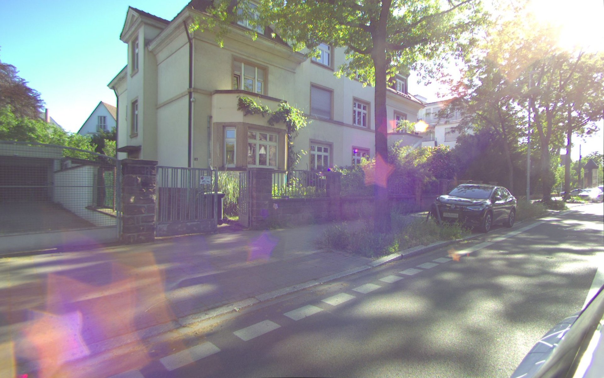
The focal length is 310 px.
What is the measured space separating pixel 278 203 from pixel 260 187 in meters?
0.83

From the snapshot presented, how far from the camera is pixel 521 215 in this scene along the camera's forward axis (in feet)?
47.8

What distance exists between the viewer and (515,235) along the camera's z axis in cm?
985

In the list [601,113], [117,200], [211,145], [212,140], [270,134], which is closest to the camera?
[117,200]

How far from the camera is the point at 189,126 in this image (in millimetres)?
13160

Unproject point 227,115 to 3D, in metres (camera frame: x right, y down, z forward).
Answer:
(-3.02, -2.86, 13.34)

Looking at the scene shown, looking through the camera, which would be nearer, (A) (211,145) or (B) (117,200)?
(B) (117,200)

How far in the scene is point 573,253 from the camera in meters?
7.25

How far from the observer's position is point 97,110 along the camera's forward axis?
2092 inches

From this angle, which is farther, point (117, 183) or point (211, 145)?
point (211, 145)

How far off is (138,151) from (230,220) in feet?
27.6

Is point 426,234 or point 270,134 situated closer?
point 426,234

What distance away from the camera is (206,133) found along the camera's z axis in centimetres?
1348

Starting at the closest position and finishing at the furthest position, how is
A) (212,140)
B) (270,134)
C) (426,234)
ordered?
(426,234) → (212,140) → (270,134)

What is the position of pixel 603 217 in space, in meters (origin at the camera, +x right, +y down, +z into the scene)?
(15.29, 1.53, 15.61)

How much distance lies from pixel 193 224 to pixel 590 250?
385 inches

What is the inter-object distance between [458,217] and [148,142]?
568 inches

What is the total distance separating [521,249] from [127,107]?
63.1 feet

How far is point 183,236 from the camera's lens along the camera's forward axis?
7762 millimetres

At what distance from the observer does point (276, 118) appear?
14.3 metres

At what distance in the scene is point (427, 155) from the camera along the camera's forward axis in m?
24.4

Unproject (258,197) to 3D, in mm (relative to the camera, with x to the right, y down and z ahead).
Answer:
(-1166, 347, 9277)

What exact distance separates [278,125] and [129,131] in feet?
29.1
